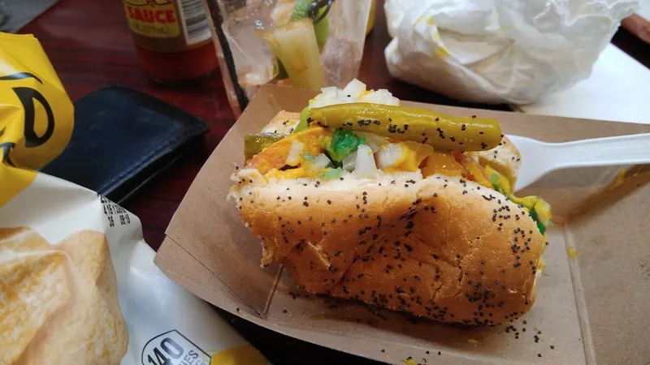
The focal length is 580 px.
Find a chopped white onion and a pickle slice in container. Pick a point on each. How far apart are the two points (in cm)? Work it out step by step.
Chopped white onion: at (380, 97), depth ~ 30.6 cm
Pickle slice in container: at (298, 53), depth ~ 35.9 cm
Offset in the image plane ~ 5.8 cm
Depth offset = 35.9 - 30.6 = 5.3 cm
Total distance = sqrt(offset in the image plane**2 + depth offset**2) = sqrt(5.8**2 + 5.3**2) = 7.9 cm
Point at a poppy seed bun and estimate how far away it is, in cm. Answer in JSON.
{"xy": [399, 242], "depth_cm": 29.9}
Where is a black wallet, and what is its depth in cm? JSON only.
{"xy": [123, 141], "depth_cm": 36.3}
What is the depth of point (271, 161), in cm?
29.2
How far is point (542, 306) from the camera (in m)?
0.33
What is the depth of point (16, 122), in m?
0.25
